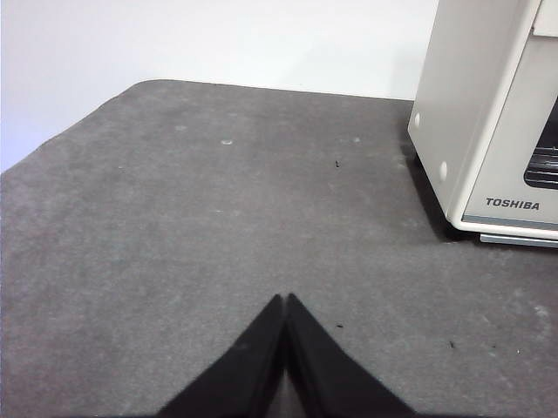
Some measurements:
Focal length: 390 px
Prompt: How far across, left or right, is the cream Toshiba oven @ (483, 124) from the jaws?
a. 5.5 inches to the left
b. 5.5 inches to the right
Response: b.

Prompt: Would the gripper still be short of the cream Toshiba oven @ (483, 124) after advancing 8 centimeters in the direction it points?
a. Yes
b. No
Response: a.

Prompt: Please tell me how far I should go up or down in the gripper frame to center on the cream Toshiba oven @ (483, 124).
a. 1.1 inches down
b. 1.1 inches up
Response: b.

